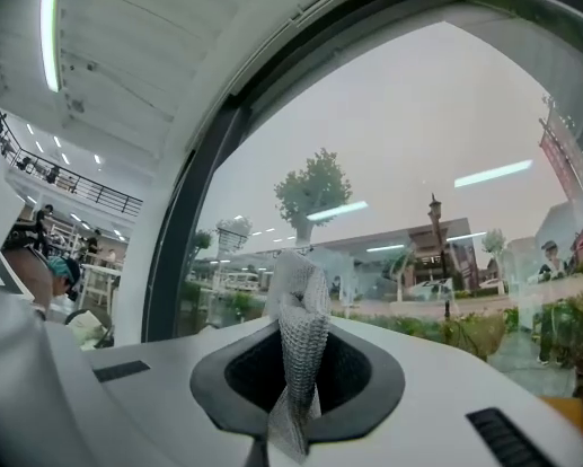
### Need the farther of point column 197, row 186 and point column 165, row 254 from the camera. Use a full sentence.
Between point column 197, row 186 and point column 165, row 254, the one lying at greater depth is point column 197, row 186.

### What distance is point column 224, row 161 from the camera at, in m? A rough figure will do. Use a full sentence.
Point column 224, row 161 appears at a camera distance of 0.97 m.

### How far from the camera would you say point column 206, row 147 is, in m? A rough figure will do. Use a full sentence.
As far as I can tell, point column 206, row 147 is 0.93 m from the camera.

### Guess how far point column 203, row 111 is from the lens. I need it in m. A rough figure will do. Use a full sentence.
The estimated depth of point column 203, row 111 from the camera is 1.24 m.

### Find the real distance, not the image one, between point column 197, row 186 and point column 165, row 254. I need it in m. A rough figure will do. Use a full sentence.
A straight line from point column 197, row 186 to point column 165, row 254 would be 0.39 m long.

